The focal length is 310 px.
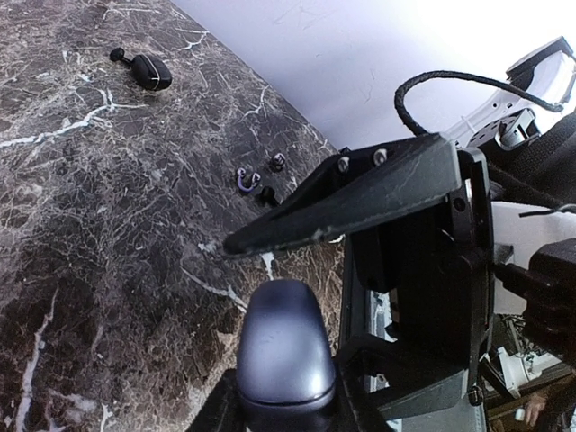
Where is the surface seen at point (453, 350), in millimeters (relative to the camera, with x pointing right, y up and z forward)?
(76, -58, 113)

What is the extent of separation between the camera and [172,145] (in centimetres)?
29.4

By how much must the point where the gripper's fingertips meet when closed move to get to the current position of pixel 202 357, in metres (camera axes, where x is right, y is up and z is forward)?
(-0.057, -0.043, 0.103)

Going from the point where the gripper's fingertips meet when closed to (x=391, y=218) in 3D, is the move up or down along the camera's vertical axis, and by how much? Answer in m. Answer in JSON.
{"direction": "up", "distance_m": 0.054}

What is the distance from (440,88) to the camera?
0.59m

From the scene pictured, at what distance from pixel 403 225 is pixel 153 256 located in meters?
0.17

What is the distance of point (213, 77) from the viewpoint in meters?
0.44

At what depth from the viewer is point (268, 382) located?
0.07m

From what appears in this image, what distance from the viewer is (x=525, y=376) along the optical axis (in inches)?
25.76

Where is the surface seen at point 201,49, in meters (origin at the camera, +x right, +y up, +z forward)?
(-0.138, 0.294, 0.474)

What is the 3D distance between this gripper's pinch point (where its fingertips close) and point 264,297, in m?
0.03

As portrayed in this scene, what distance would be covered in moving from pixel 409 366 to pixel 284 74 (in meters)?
0.66

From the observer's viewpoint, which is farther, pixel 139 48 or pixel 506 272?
pixel 139 48

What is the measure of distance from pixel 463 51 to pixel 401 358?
68.8cm

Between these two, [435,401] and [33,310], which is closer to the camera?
[435,401]

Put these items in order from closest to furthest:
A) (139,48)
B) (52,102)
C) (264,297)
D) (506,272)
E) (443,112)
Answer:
(264,297)
(506,272)
(52,102)
(139,48)
(443,112)

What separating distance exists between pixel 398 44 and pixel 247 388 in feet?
2.27

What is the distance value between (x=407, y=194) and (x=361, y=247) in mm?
64

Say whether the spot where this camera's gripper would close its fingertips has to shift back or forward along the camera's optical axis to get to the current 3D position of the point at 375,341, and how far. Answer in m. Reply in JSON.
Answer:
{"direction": "forward", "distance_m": 0.049}

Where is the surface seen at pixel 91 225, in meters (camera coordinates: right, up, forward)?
(-0.132, -0.006, 0.188)

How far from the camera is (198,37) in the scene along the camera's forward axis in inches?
19.51

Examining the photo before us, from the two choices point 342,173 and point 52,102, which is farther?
point 52,102

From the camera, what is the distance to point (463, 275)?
105 mm

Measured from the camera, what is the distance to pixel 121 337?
164 mm

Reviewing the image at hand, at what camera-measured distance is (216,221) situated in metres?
0.28

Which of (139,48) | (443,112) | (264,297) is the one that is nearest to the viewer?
(264,297)

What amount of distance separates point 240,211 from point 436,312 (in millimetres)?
228
